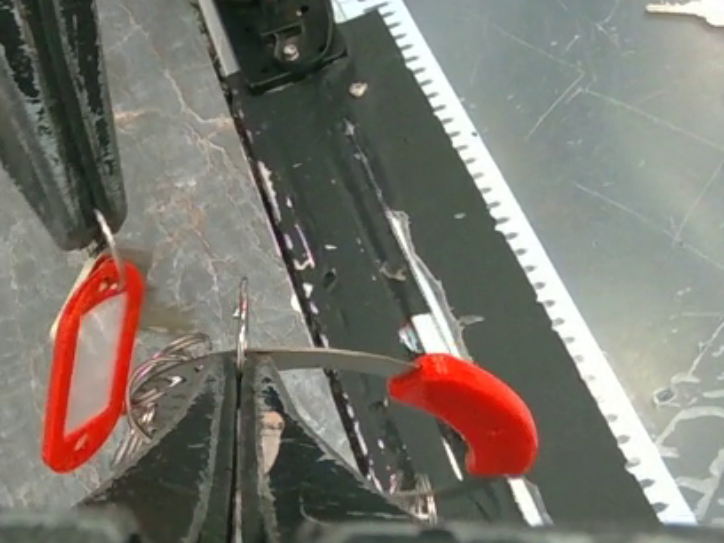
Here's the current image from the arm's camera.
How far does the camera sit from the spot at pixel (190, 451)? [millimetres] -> 95 mm
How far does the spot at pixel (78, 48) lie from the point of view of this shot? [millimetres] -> 109 mm
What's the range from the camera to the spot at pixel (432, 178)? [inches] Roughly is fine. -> 18 in
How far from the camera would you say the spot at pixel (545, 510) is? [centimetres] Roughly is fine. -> 36 cm
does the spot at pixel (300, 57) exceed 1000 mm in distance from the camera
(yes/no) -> no
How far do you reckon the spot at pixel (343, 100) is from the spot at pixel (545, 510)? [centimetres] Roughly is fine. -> 27 cm
